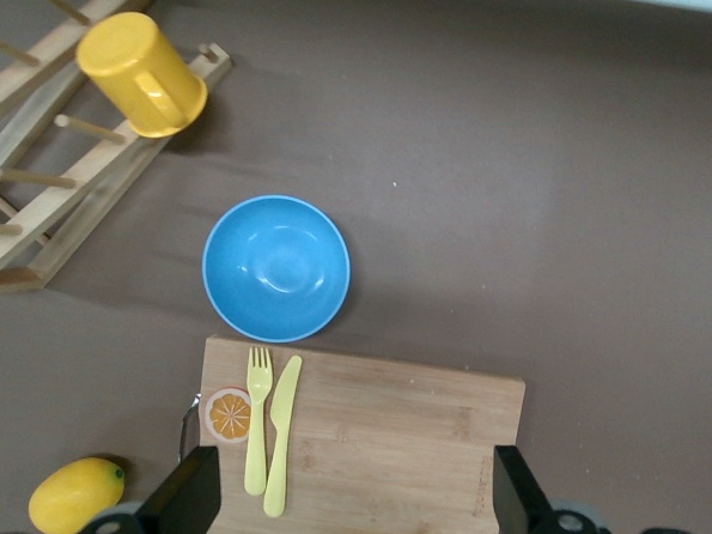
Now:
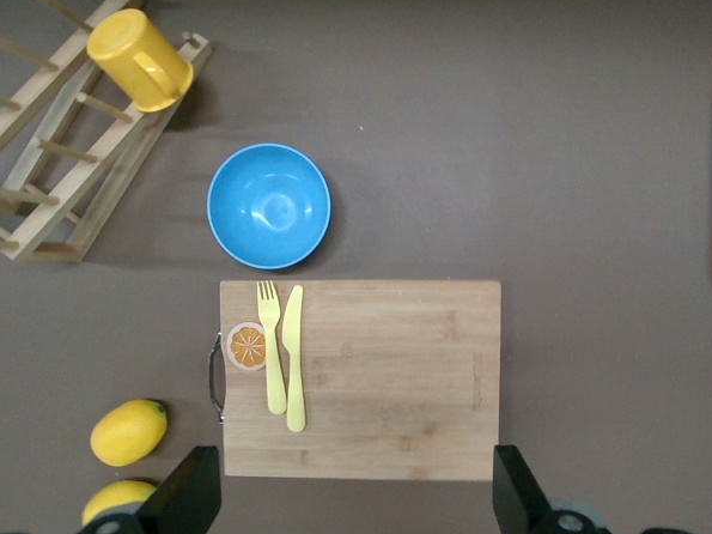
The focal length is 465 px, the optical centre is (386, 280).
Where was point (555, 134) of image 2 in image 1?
[612, 225]
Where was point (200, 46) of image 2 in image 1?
[218, 60]
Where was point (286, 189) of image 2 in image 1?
[298, 246]
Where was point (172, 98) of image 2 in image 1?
[177, 127]
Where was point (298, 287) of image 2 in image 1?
[297, 358]
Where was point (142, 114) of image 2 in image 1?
[138, 136]
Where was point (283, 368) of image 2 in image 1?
[267, 444]
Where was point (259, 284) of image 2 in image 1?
[252, 348]
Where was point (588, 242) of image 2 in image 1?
[626, 350]
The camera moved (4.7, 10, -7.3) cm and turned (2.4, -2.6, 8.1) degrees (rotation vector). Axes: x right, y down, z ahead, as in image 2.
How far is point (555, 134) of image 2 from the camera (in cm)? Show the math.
Match in image 1: (612, 225)
Lens distortion: small
Corrected for the turn = (612, 225) rotated by (-2.4, 2.6, -8.1) degrees = (628, 210)
Parallax in y = 210 - 134 = 76 px
Pixels from centre = 210 - 280 = -70 px
Depth = (focal length * move down - pixels from centre * move ahead) / parallax = (465 * 10 - (-70) * (-7.3)) / 76 = (4650 - 511) / 76 = 4139 / 76 = 54.5 cm
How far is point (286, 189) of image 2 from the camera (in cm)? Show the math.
Match in image 1: (298, 246)
Lens distortion: small
Corrected for the turn = (298, 246) rotated by (-2.4, 2.6, -8.1) degrees = (317, 277)
Parallax in y = 277 - 189 = 88 px
Pixels from centre = 277 - 280 = -3 px
Depth = (focal length * move down - pixels from centre * move ahead) / parallax = (465 * 10 - (-3) * (-7.3)) / 88 = (4650 - 21.9) / 88 = 4628.1 / 88 = 52.6 cm
